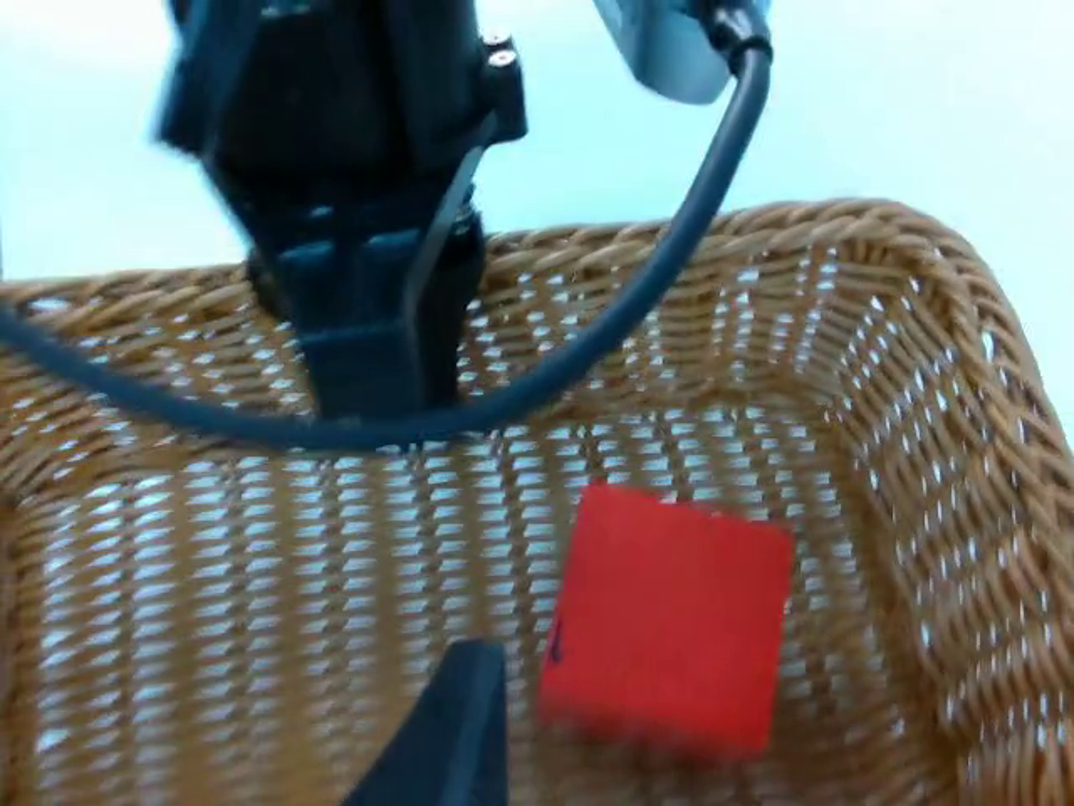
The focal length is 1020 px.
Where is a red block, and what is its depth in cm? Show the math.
Position in the image: (662, 655)
Endpoints: (647, 740), (694, 510)
Apparent size = √((694 - 647)² + (740 - 510)²) = 235 px
Physical size ≈ 5.1 cm
Depth = focal length × physical size / apparent size = 1020 × 5.1 / 235 = 22.1 cm
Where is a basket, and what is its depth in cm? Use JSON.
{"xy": [229, 620], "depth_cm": 28.4}
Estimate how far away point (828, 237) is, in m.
0.26
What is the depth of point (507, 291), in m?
0.26
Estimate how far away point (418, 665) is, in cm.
27.9
